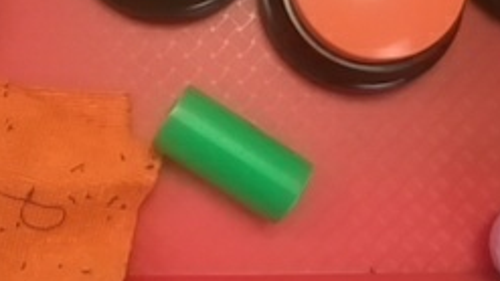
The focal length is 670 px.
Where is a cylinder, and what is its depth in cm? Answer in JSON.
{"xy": [235, 150], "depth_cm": 26.2}
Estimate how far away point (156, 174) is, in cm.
28.7
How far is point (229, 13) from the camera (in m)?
0.291
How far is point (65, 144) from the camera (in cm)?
27.0
